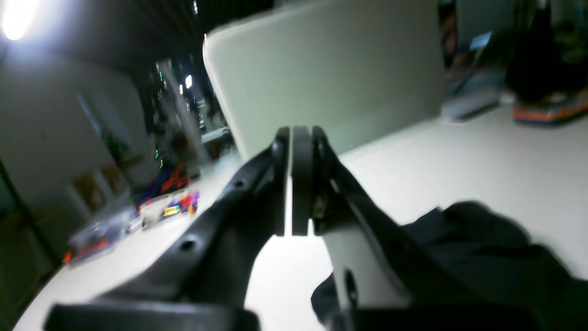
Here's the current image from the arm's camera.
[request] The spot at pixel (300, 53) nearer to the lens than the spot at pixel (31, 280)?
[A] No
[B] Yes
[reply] B
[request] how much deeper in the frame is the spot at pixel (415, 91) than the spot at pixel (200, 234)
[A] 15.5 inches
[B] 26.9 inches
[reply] B
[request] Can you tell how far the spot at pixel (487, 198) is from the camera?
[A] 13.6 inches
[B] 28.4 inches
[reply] A
